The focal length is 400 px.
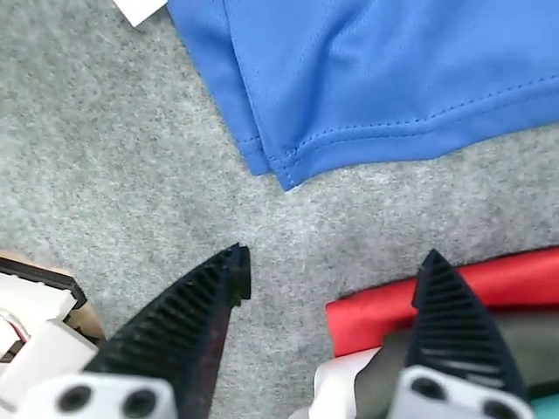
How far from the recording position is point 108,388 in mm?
74

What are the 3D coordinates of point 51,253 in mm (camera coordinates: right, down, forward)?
(-119, 26, 213)

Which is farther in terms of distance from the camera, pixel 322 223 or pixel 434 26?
pixel 322 223

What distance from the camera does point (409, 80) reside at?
0.483ft

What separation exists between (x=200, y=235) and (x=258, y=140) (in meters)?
0.06

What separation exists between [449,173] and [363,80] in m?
0.05

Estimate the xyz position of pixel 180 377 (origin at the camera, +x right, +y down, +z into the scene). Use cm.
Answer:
(-1.9, 3.6, 8.2)

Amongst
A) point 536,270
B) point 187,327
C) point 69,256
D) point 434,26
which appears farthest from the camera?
point 69,256

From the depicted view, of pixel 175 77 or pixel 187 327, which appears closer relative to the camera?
pixel 187 327

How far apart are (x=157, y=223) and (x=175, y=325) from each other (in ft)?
0.35

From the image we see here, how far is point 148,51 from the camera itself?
0.15 meters

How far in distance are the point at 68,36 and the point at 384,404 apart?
186 millimetres

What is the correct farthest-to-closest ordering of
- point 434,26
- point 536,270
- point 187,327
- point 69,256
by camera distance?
1. point 69,256
2. point 536,270
3. point 434,26
4. point 187,327

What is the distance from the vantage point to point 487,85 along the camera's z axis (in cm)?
14.5

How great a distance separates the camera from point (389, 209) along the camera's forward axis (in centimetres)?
17.6

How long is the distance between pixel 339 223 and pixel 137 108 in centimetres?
10.1

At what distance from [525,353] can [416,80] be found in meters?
0.12

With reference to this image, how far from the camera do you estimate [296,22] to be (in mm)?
141

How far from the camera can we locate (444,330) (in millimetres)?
92

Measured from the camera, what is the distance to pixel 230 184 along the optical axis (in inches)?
7.06

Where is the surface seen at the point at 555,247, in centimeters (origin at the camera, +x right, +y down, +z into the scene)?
(12.4, 1.9, 17.5)

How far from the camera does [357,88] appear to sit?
151mm

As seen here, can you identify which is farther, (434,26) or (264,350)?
(264,350)
